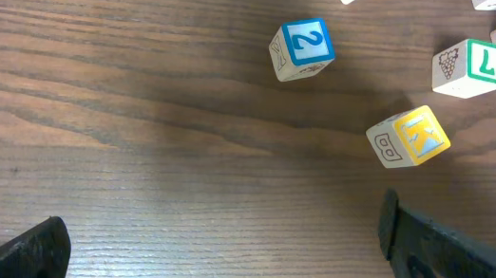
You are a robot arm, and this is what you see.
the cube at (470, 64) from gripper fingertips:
0.219 meters
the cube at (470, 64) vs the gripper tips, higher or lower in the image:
higher
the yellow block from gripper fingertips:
0.163 meters
